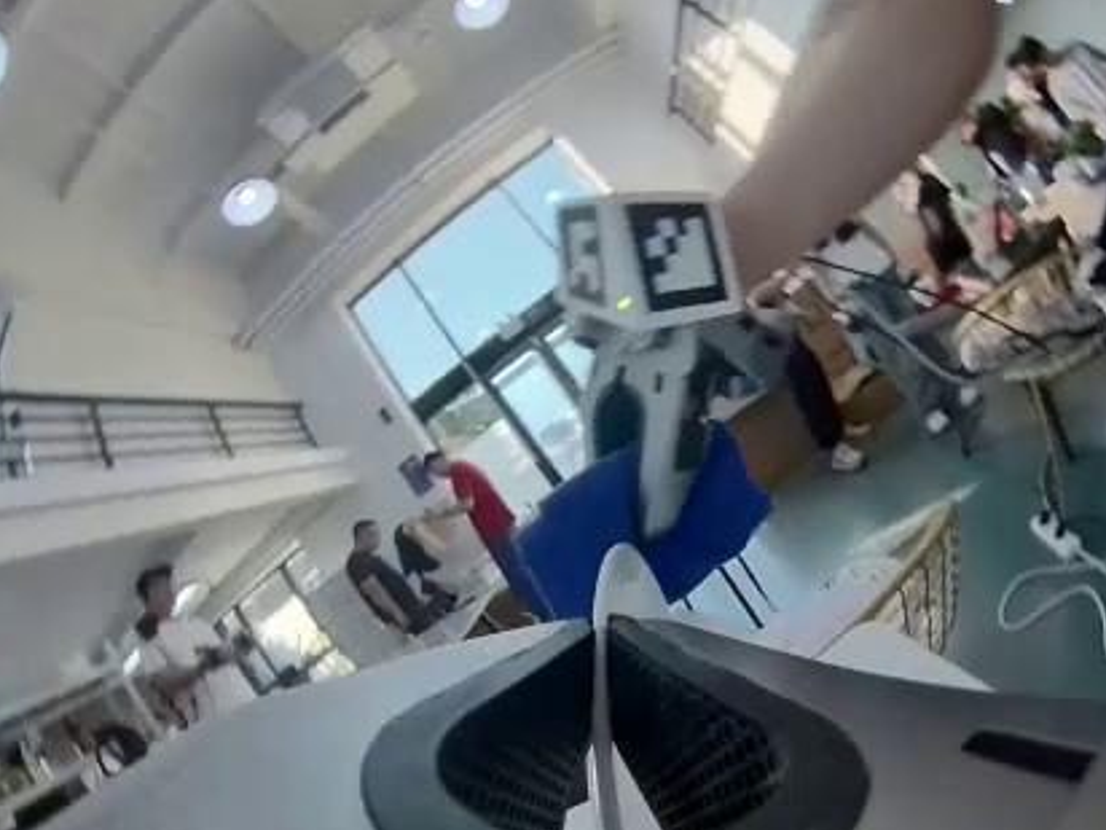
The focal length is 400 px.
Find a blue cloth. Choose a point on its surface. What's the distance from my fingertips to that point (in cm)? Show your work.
Where the fingertips would meet: pixel (618, 605), depth ≈ 11.0 cm
Blue cloth: pixel (589, 511), depth ≈ 23.4 cm
Forward = object depth - fingertip depth = 23.4 - 11.0 = 12.4 cm
Right of the fingertips ≈ -0.9 cm
Down from the fingertips ≈ 0.1 cm
Straight-line distance = sqrt(forward^2 + right^2 + down^2) = sqrt(12.4^2 + (-0.9)^2 + 0.1^2) = 12.4 cm
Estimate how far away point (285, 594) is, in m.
4.73
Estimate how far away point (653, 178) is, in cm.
447.2
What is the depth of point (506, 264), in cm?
483.0
